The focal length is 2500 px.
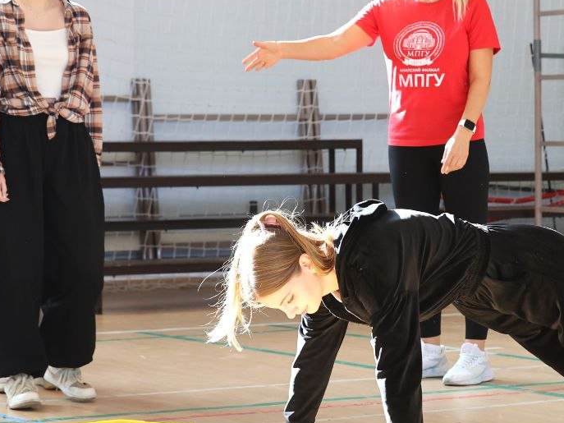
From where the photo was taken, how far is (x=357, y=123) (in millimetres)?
17240

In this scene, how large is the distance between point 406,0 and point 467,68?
11.5 inches

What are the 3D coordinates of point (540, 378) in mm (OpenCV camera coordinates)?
(864, 557, 8329)

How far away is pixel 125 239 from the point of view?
1555 cm

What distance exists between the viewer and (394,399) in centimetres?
485

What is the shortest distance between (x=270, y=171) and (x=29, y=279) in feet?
30.2

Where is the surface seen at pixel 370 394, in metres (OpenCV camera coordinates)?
(0.27, 0.57, 7.73)

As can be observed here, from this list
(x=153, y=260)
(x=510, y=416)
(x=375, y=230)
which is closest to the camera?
(x=375, y=230)

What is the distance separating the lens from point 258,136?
54.3 feet

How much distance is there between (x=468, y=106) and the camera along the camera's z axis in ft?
25.5

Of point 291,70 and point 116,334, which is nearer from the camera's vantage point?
point 116,334

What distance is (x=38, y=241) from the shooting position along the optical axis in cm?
733

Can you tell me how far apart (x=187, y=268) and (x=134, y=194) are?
7.17ft

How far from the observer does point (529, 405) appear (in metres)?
7.29

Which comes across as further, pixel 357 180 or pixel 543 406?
pixel 357 180

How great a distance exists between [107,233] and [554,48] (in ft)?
16.1

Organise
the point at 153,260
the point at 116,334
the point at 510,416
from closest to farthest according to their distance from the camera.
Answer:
the point at 510,416 → the point at 116,334 → the point at 153,260

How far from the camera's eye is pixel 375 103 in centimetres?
1736

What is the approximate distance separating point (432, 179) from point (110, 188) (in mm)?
7473

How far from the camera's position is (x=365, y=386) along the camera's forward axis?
8.04 meters

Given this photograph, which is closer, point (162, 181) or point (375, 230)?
point (375, 230)

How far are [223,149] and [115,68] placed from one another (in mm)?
836

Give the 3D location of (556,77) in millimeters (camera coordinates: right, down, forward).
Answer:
(1542, -753, 14046)
